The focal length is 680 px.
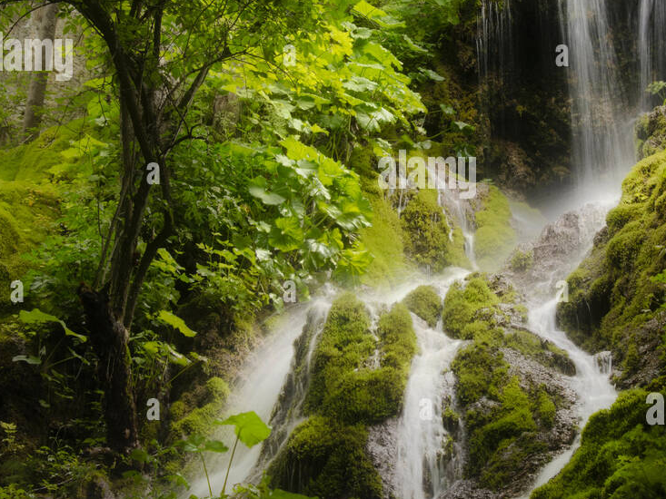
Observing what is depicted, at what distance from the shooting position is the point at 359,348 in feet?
19.1

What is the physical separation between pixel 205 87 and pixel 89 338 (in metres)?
2.38

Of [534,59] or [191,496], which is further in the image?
[534,59]

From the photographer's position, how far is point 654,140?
7.10 m

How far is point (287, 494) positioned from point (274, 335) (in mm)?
4352

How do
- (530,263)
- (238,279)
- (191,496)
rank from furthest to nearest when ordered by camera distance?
1. (530,263)
2. (238,279)
3. (191,496)

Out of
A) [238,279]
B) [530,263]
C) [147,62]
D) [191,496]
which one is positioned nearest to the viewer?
[191,496]

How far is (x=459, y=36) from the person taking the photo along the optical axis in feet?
31.0

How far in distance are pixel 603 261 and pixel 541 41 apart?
15.3 feet

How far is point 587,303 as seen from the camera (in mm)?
5780

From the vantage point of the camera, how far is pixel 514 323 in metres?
5.82

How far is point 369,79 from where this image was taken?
7.28 m

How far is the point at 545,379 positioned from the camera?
510 cm

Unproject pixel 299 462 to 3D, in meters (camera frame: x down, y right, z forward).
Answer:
(1.54, -0.22, 5.14)

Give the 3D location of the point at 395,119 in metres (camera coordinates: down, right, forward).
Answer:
(-1.50, 0.73, 7.76)

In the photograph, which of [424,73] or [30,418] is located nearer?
[30,418]

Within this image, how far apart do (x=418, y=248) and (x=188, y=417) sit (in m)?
3.30

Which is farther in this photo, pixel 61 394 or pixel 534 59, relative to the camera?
pixel 534 59

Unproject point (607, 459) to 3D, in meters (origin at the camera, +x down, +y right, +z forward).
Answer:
(1.04, 1.35, 3.27)

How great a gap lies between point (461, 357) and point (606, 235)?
1.98 meters

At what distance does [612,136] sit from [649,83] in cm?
84

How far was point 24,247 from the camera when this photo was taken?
20.6 feet

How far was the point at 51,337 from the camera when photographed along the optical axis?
17.9 feet
